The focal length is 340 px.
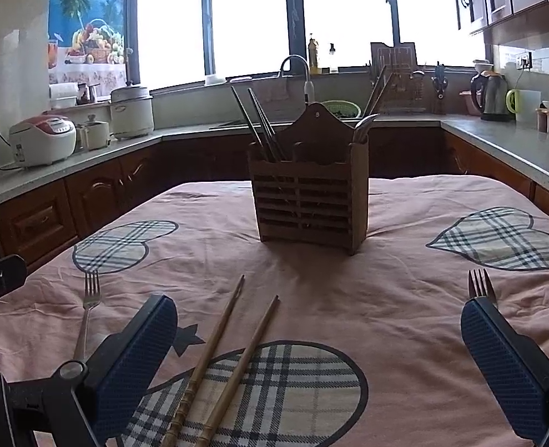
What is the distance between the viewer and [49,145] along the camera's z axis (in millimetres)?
1157

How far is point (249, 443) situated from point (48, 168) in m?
1.323

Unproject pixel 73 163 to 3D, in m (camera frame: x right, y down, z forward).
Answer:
(-0.803, -0.216, 1.170)

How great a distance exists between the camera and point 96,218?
4.242ft

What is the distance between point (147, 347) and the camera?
9.1cm

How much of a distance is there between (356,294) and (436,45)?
2.159 metres

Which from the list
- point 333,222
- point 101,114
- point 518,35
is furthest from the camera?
point 101,114

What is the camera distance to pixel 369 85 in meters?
1.845

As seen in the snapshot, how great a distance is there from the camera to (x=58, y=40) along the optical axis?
4.955ft

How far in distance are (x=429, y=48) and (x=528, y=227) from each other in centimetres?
195.7

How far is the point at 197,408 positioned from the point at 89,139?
5.108 feet

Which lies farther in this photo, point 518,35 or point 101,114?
point 101,114

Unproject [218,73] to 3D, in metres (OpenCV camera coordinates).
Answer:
(-0.411, -1.035, 2.217)

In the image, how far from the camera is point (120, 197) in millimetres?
1437

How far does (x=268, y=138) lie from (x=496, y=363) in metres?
0.438

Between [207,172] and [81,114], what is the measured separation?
0.874 meters

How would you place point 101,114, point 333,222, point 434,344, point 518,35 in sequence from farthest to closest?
point 101,114 > point 518,35 > point 333,222 > point 434,344

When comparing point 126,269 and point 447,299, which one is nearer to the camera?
point 447,299

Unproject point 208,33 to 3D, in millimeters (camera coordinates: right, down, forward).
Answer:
(-494, -1308, 2098)

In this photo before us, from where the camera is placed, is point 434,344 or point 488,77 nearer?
point 434,344

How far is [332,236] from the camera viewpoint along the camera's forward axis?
0.449 metres

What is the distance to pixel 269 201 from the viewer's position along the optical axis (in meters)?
0.480

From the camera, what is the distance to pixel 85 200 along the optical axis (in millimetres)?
1226
